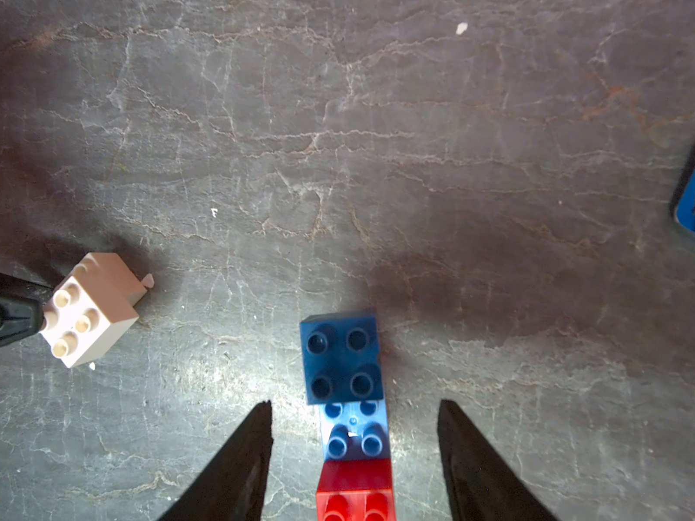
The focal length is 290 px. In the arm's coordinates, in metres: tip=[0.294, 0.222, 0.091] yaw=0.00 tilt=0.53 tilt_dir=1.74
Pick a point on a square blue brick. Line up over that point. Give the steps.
Square blue brick: at (340, 357)
Where the gripper would land: (358, 397)
Offset right in the picture ≈ -0.007 m
Offset up in the picture ≈ 0.014 m
Picture right, in the arm's axes = (cos(yaw), sin(yaw)) = (cos(0.00), sin(0.00)) = (1.000, 0.000)
Picture up, in the arm's axes = (-sin(yaw), cos(yaw)) = (0.000, 1.000)
Move = offset right × picture right + offset up × picture up = -0.007 × (1.000, 0.000) + 0.014 × (0.000, 1.000) = (-0.007, 0.014) m
New position = tip + move = (0.294, 0.222) + (-0.007, 0.014) = (0.287, 0.236) m
Length of the move = √((-0.007)² + 0.014²) = 0.016 m
Lined up to begin with (within 0.02 m)? 0.016 < 0.02, so yes
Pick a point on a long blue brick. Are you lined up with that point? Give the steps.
Long blue brick: at (353, 435)
Where the gripper would land: (358, 397)
Offset right in the picture ≈ -0.003 m
Offset up in the picture ≈ -0.024 m
Picture right, in the arm's axes = (cos(yaw), sin(yaw)) = (cos(0.00), sin(0.00)) = (1.000, 0.000)
Picture up, in the arm's axes = (-sin(yaw), cos(yaw)) = (0.000, 1.000)
Move = offset right × picture right + offset up × picture up = -0.003 × (1.000, 0.000) + (-0.024) × (0.000, 1.000) = (-0.003, -0.024) m
New position = tip + move = (0.294, 0.222) + (-0.003, -0.024) = (0.291, 0.198) m
Length of the move = √((-0.003)² + (-0.024)²) = 0.024 m
Lined up (within 0.02 m)? 0.024 ≥ 0.02, so no
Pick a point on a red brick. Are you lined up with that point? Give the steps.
Red brick: at (353, 492)
Where the gripper would land: (358, 397)
Offset right in the picture ≈ -0.001 m
Offset up in the picture ≈ -0.037 m
Picture right, in the arm's axes = (cos(yaw), sin(yaw)) = (cos(0.00), sin(0.00)) = (1.000, 0.000)
Picture up, in the arm's axes = (-sin(yaw), cos(yaw)) = (0.000, 1.000)
Move = offset right × picture right + offset up × picture up = -0.001 × (1.000, 0.000) + (-0.037) × (0.000, 1.000) = (-0.001, -0.037) m
New position = tip + move = (0.294, 0.222) + (-0.001, -0.037) = (0.293, 0.185) m
Length of the move = √((-0.001)² + (-0.037)²) = 0.037 m
Lined up (within 0.02 m)? 0.037 ≥ 0.02, so no
